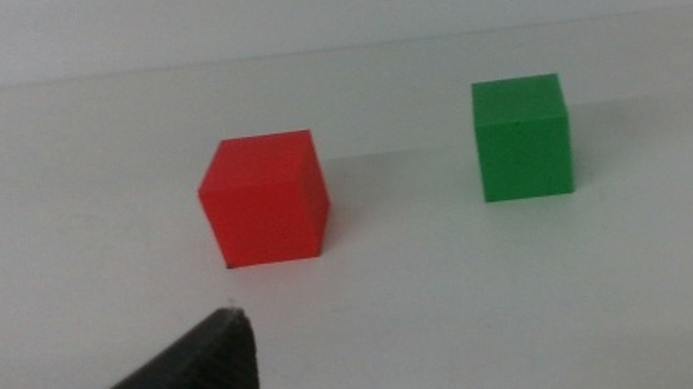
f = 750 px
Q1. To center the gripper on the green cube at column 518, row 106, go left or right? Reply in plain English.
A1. For alignment with the green cube at column 518, row 106, the direction of travel is right.

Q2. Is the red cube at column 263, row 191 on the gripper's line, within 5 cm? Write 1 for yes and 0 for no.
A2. 0

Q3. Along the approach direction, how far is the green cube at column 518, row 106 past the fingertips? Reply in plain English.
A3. Along where the gripper points, the separation between its tips and the green cube at column 518, row 106 is 28.2 cm.

